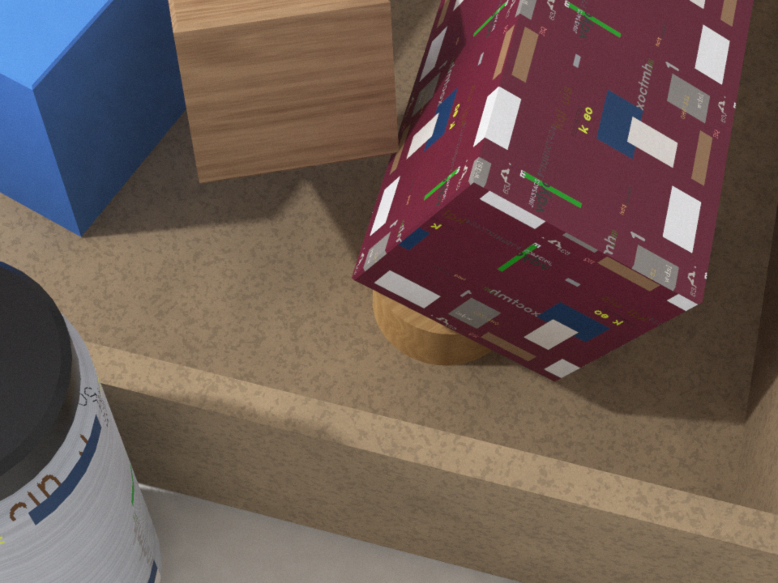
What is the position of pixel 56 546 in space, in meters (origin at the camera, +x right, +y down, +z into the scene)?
(-0.078, 0.060, 0.327)

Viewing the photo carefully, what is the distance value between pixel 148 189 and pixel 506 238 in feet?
0.548

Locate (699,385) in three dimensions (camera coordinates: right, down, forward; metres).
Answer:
(0.103, 0.031, 0.461)

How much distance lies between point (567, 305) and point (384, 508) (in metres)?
0.079

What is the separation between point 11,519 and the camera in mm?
302

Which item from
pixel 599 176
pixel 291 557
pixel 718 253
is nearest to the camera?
pixel 599 176

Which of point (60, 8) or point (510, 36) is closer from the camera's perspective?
point (510, 36)

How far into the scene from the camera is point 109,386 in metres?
0.379

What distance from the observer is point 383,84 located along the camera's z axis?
1.363ft

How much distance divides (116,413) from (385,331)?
0.105m

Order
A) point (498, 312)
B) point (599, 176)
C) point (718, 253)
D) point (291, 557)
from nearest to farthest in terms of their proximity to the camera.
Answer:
point (599, 176) < point (498, 312) < point (291, 557) < point (718, 253)

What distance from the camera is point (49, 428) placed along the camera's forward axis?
293 mm

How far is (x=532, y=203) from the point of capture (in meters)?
0.363

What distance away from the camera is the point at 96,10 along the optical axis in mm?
422

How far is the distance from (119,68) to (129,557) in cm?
16.2

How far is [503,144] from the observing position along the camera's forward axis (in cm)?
36.5

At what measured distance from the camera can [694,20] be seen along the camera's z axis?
0.418 metres

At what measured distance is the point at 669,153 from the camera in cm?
39.3

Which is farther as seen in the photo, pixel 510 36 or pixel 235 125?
pixel 235 125

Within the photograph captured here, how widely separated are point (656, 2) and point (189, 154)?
0.178 m

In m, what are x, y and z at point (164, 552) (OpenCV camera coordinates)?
(-0.070, 0.081, 0.435)

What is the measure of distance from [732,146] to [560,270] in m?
0.156
